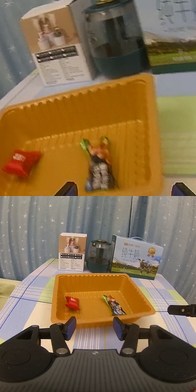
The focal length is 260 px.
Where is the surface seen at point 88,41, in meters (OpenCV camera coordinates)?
(-0.024, -0.129, 0.592)

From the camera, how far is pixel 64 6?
21.27 inches

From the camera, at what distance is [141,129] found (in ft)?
1.292

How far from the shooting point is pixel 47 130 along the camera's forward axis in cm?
45.4

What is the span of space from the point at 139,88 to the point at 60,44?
26.7cm

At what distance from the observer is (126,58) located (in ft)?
1.764

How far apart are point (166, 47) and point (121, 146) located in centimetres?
23.3

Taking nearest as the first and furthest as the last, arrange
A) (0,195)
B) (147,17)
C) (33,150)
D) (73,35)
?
(0,195) < (33,150) < (147,17) < (73,35)

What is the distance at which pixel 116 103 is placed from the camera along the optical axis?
410 mm

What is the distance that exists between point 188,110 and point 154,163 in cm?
18.4

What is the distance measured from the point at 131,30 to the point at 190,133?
252mm

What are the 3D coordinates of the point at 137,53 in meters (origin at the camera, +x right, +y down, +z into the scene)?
(0.079, -0.091, 0.537)

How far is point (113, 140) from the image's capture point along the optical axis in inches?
15.59

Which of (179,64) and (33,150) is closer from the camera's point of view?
(33,150)

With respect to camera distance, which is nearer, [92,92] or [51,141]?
[92,92]

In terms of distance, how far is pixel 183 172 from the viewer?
1.008ft

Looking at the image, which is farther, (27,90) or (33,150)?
(27,90)

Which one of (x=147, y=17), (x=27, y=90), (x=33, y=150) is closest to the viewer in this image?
(x=33, y=150)

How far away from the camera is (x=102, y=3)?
1.690 ft

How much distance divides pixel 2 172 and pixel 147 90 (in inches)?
10.12

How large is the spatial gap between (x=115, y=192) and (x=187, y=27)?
13.85 inches

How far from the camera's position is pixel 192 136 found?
355mm

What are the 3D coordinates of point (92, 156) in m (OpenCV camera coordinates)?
(-0.008, 0.077, 0.343)
